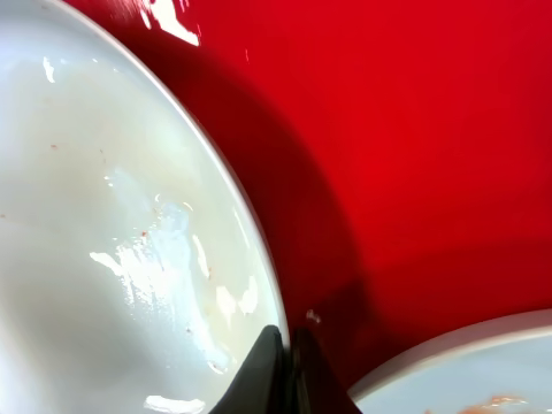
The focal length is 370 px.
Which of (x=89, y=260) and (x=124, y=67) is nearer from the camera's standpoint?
(x=124, y=67)

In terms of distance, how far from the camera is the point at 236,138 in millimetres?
99

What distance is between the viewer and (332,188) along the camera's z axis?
0.314 feet

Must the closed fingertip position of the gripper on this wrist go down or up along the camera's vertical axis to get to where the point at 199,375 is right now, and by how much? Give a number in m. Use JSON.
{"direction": "down", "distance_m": 0.023}

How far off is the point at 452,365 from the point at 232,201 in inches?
2.74

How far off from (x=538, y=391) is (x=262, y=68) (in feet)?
0.339

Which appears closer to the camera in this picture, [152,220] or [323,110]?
[323,110]

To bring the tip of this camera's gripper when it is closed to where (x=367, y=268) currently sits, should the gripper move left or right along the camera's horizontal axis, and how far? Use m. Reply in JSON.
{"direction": "right", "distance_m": 0.022}

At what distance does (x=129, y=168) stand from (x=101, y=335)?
6.7cm

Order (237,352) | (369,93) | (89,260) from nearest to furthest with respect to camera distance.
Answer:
(369,93), (237,352), (89,260)

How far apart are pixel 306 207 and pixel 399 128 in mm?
31

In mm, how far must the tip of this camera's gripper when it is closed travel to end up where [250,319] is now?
15

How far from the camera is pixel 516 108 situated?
80 mm

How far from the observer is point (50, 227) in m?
0.137

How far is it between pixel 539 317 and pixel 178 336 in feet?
0.347

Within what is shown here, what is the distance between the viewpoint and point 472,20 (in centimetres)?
7.8

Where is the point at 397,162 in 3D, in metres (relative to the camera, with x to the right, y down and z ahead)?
(0.029, -0.011, 0.090)

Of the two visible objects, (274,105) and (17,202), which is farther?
(17,202)

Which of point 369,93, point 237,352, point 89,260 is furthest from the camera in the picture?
point 89,260

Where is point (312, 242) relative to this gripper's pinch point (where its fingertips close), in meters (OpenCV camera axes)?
(0.007, -0.025, 0.006)

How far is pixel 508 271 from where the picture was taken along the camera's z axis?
0.293 ft

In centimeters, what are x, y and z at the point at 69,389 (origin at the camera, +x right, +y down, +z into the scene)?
(-8.2, 7.2, 15.0)

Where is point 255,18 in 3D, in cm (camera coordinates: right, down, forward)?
(-0.5, -4.5, 9.0)

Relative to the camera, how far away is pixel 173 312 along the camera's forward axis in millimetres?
126

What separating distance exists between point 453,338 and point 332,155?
2.23 inches

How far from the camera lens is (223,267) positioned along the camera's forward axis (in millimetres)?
106

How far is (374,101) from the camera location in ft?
0.287
